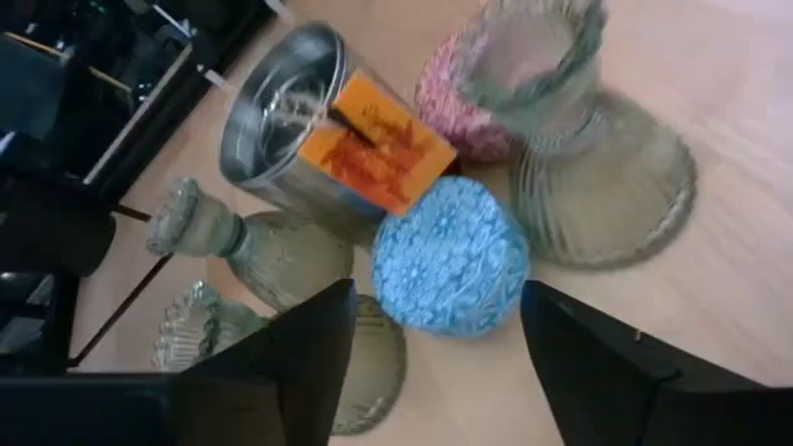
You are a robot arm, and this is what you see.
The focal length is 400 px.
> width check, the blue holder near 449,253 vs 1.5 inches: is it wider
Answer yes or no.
yes
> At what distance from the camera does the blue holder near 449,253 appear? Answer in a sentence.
In this image, the depth of the blue holder near 449,253 is roughly 15.3 centimeters.
